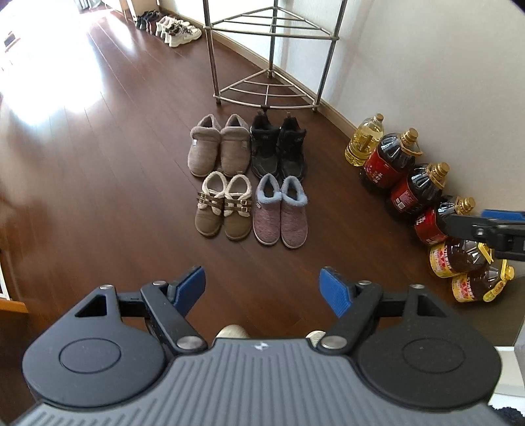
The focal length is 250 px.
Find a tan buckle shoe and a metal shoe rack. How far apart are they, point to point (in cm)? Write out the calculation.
Tan buckle shoe: pixel (208, 216), depth ~ 87.4 cm
Metal shoe rack: pixel (298, 22), depth ~ 82.2 cm
Gap across the image ~ 90.7 cm
Depth gap = 87.4 - 82.2 = 5.2 cm
Straight-line distance = sqrt(gap across the image**2 + depth gap**2) = sqrt(90.7**2 + 5.2**2) = 90.8 cm
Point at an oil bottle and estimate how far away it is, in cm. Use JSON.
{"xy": [363, 142], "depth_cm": 91.0}
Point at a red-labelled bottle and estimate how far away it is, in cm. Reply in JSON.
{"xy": [394, 156], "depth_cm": 76.7}
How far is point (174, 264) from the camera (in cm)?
86.3
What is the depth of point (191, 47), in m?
1.334
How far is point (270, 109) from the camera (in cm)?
112.9
